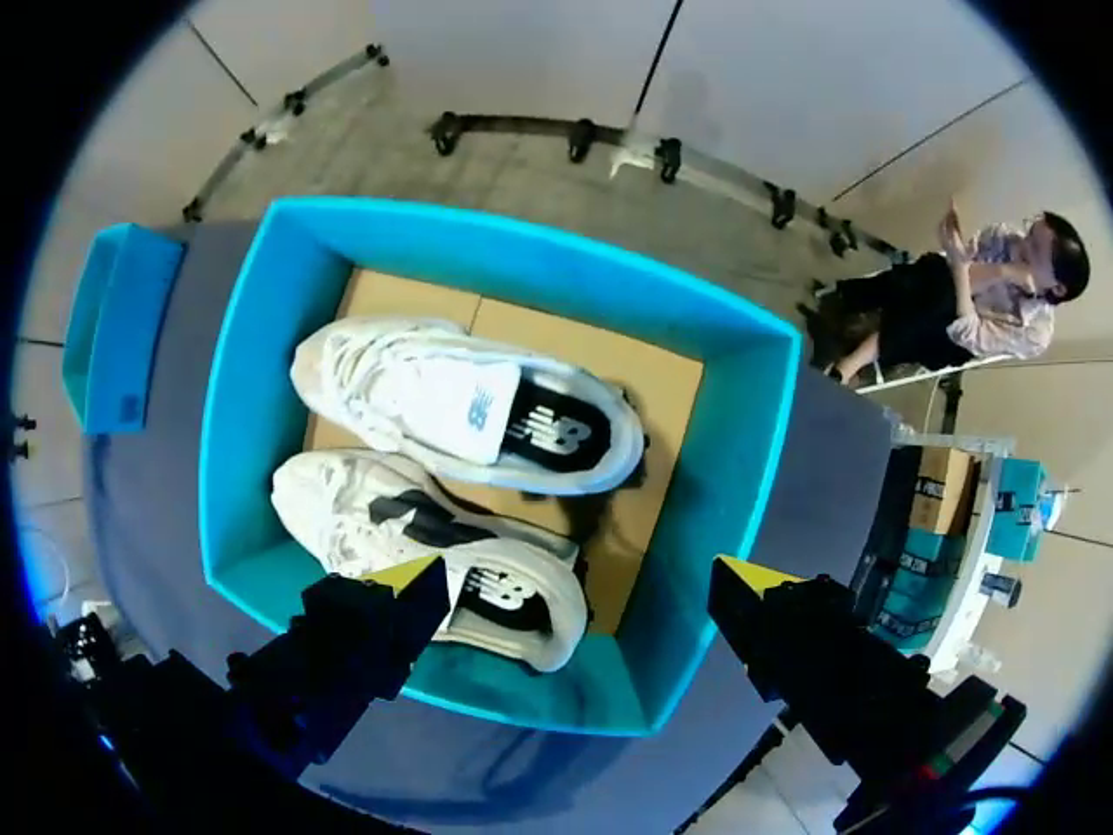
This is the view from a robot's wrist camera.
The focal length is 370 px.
With image rows numbered from the top starting at zero, is the row number of the black insole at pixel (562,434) larger than that of the shoebox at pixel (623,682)?
No
Scanning the photo from top to bottom, which of the shoe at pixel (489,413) or the shoebox would you reach last?
The shoebox
